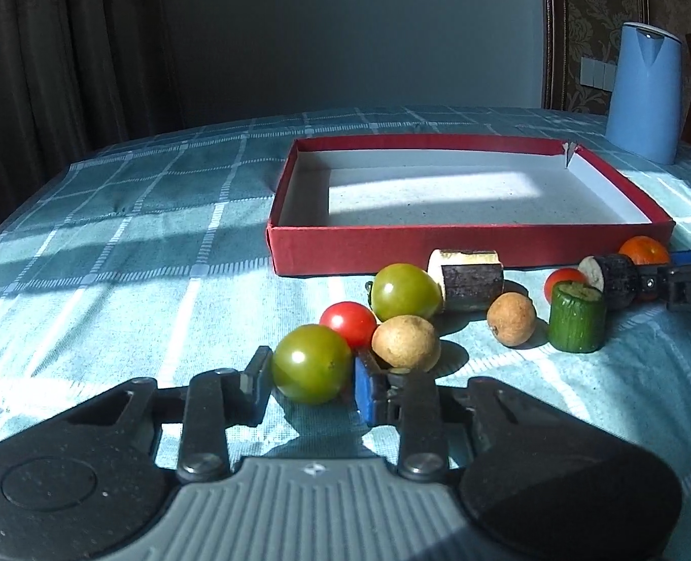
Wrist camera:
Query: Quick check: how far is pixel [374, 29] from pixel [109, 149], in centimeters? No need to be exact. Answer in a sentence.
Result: In the real scene, pixel [374, 29] and pixel [109, 149] are separated by 87 cm, point to point.
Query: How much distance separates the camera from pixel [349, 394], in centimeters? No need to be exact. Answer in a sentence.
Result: The estimated depth of pixel [349, 394] from the camera is 16 cm.
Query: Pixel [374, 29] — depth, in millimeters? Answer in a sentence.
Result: Pixel [374, 29] is at a depth of 986 mm.
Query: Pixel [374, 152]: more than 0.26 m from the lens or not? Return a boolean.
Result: true
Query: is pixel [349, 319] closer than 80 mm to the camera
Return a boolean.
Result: false
